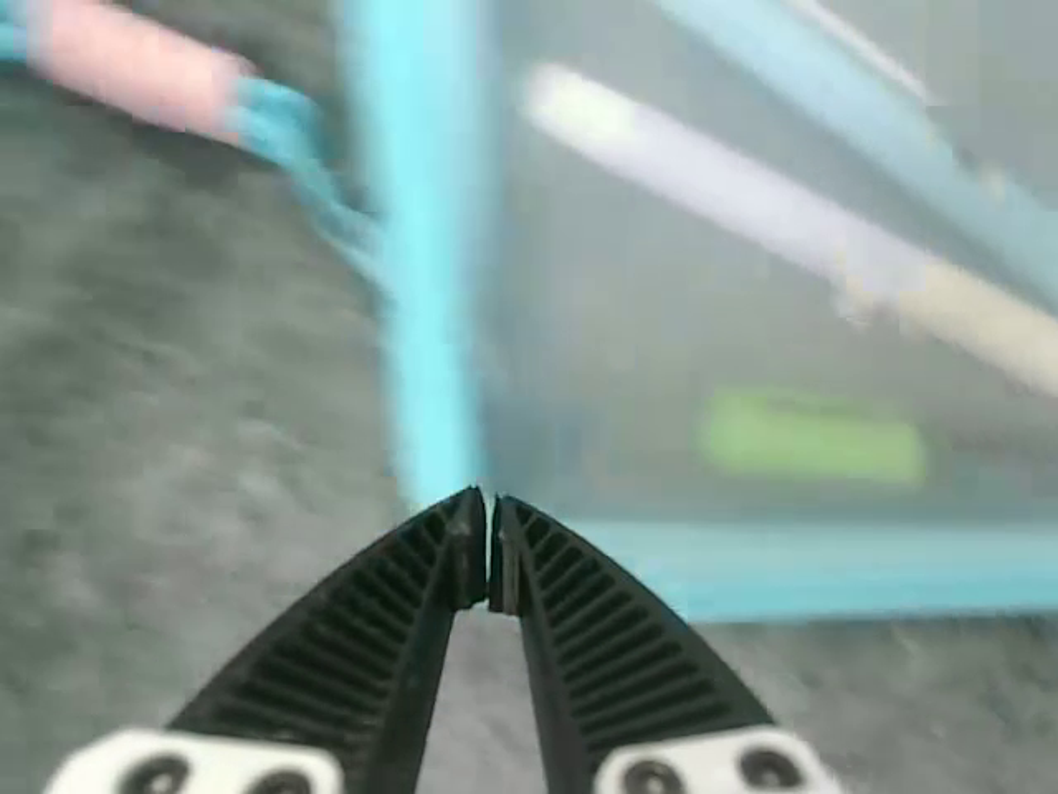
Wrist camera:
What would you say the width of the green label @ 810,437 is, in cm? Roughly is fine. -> 2 cm
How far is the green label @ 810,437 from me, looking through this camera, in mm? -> 154 mm
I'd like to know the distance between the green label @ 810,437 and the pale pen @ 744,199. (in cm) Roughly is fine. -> 5 cm
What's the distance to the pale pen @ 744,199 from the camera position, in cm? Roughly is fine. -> 14 cm
